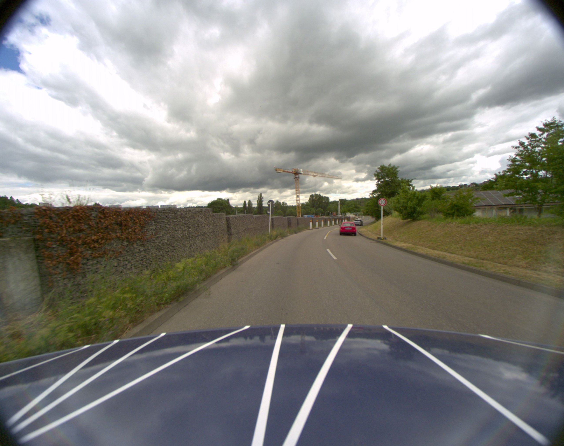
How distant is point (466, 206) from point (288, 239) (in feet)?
40.3

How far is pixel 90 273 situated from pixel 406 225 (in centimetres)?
1965

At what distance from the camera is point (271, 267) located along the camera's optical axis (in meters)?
7.19

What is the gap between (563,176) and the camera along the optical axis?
6.23 m

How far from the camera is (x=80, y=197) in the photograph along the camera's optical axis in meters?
3.85

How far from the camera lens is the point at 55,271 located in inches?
120

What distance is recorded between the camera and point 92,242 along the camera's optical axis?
3.66 metres

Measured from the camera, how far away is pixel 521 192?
8.62 metres

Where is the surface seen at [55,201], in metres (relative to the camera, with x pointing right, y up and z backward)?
(-3.87, 0.37, -3.43)

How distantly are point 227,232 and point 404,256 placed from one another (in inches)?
345

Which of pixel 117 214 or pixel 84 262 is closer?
pixel 84 262

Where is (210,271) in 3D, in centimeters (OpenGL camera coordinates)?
(-173, -119, -485)

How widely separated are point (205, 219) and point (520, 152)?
14.1m

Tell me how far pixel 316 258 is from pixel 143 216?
638 centimetres

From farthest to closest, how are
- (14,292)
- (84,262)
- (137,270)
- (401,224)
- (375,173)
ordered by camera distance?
(375,173)
(401,224)
(137,270)
(84,262)
(14,292)

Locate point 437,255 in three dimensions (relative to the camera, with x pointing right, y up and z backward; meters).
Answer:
(6.61, -1.38, -8.38)

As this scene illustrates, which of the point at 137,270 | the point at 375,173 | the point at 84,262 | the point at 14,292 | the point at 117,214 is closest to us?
the point at 14,292

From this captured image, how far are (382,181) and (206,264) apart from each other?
50.6 metres

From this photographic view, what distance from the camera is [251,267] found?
288 inches

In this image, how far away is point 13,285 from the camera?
276cm

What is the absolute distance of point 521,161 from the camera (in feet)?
28.4

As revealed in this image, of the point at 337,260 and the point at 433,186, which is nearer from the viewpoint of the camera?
the point at 337,260

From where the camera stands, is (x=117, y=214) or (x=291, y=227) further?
(x=291, y=227)
